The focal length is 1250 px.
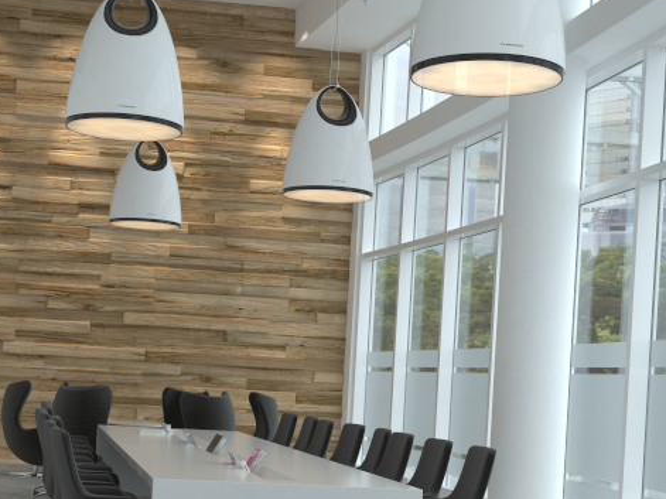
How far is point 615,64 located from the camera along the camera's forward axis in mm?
11367

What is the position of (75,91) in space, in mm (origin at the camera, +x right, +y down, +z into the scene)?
(-1848, -1131, 9056)

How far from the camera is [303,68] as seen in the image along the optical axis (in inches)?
733

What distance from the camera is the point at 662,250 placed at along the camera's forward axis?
413 inches

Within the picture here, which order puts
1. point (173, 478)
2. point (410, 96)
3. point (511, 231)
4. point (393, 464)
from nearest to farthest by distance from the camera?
point (173, 478) < point (393, 464) < point (511, 231) < point (410, 96)

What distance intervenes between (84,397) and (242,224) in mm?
5413

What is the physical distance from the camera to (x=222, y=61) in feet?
60.4

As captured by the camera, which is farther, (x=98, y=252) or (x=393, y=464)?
(x=98, y=252)

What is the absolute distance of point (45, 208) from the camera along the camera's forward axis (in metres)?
17.7

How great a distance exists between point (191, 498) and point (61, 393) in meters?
7.25

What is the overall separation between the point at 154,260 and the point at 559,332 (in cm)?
818

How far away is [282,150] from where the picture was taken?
60.4 ft

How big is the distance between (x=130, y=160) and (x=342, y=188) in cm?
409

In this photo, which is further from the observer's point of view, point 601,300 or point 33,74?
point 33,74

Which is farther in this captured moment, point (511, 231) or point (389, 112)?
point (389, 112)

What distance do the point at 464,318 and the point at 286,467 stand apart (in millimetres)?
7062

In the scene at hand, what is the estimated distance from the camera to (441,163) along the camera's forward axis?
1606 cm

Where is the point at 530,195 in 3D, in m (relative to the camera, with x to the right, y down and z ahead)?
(1.72, -0.45, 11.27)

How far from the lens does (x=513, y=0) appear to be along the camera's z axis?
7.05m

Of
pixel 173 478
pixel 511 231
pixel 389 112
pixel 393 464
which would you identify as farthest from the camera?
pixel 389 112

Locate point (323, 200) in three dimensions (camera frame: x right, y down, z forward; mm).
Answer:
(-103, -473, 12374)

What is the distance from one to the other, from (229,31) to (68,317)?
4.73m

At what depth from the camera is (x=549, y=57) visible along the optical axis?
279 inches
